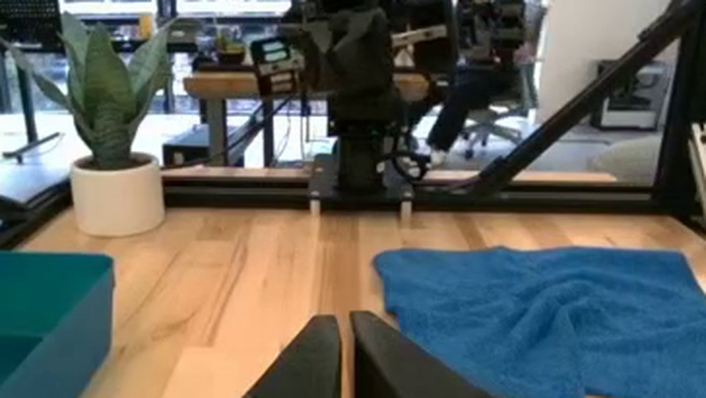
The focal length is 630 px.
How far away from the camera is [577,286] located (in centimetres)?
54.1

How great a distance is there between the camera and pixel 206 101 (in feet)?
6.56

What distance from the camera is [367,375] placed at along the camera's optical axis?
0.09m

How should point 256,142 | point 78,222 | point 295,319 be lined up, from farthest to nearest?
point 256,142 > point 78,222 > point 295,319

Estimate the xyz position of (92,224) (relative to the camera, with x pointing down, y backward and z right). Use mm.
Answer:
(27, -662, -288)

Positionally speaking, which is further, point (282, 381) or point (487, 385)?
point (487, 385)

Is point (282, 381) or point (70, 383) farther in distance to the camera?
point (70, 383)

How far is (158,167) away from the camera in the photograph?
69.7 centimetres

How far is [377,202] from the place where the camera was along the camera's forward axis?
757 mm

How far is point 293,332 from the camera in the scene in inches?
18.82

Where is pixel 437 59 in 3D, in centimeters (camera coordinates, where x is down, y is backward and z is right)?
(-12.5, -58.7, 7.4)

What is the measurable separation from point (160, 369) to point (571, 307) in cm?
31.8

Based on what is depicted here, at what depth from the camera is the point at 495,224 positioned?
0.73 meters

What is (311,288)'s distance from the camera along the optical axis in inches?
21.96

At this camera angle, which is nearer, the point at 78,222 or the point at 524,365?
the point at 524,365

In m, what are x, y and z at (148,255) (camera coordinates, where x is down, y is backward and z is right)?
(0.057, -0.620, -0.209)

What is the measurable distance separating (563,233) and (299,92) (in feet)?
1.08

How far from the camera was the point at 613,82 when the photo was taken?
74.6 cm

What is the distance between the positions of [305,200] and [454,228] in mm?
181

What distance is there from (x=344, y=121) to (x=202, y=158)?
1.58 metres

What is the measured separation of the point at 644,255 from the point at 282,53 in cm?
38.8

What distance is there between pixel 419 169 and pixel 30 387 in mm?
557

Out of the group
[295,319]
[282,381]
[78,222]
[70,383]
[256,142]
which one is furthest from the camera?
[256,142]
